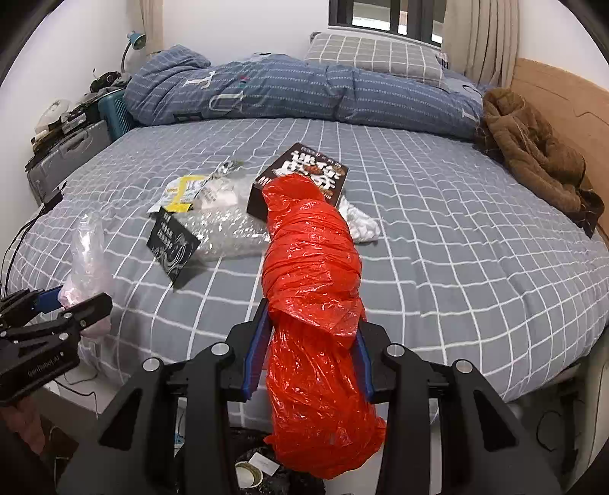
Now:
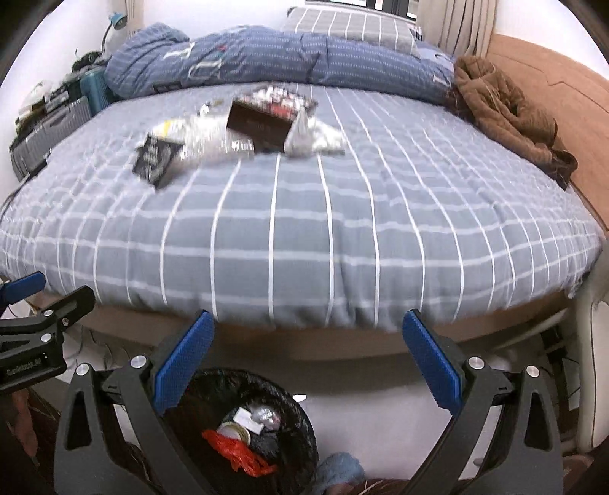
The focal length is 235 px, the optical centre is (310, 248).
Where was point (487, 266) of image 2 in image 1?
[505, 371]
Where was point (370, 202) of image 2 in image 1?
[401, 319]
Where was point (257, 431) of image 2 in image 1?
[270, 473]
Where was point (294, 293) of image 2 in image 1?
hidden
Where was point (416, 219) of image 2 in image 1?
[446, 337]
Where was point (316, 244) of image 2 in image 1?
hidden
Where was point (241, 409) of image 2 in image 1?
[257, 454]
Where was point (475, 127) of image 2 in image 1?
[505, 169]
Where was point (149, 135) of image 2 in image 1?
[163, 203]
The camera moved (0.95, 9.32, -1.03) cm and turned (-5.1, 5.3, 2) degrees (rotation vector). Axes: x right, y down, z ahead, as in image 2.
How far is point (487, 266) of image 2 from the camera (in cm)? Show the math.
In image 1: (505, 371)
Lens distortion: too large to triangulate
Estimated depth ≈ 20.2 cm
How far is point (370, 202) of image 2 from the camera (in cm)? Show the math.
In image 1: (401, 319)
Lens distortion: too large to triangulate
Estimated depth ≈ 22.5 cm
